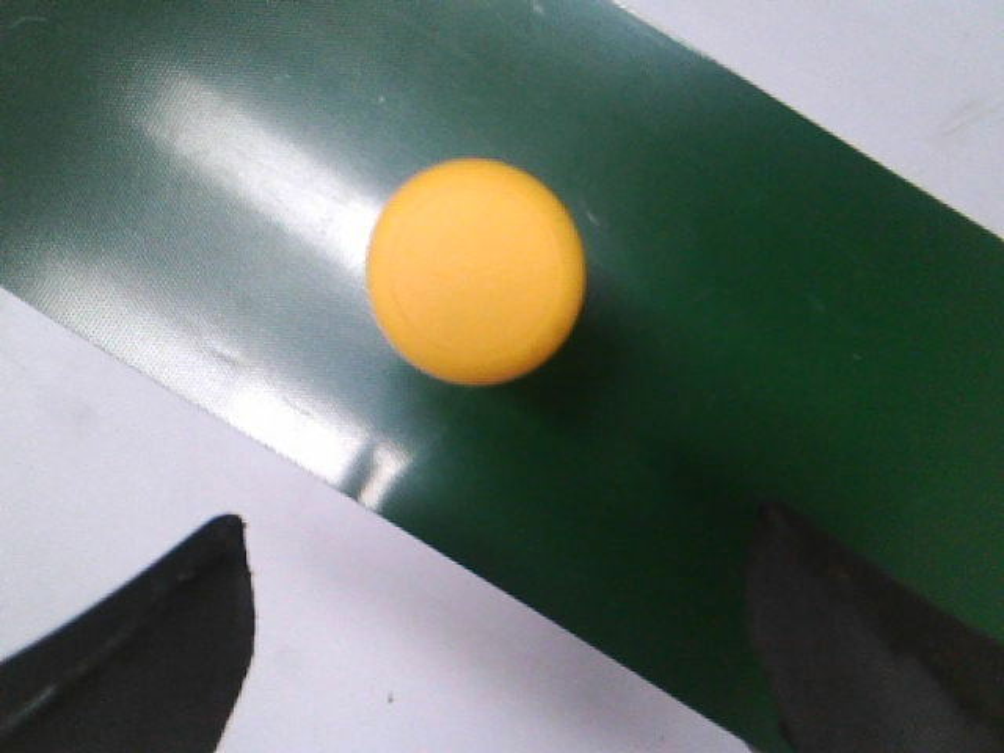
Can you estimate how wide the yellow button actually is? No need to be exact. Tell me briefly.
The yellow button: about 2 cm.
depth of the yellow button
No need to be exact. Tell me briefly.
Approximately 7 cm.
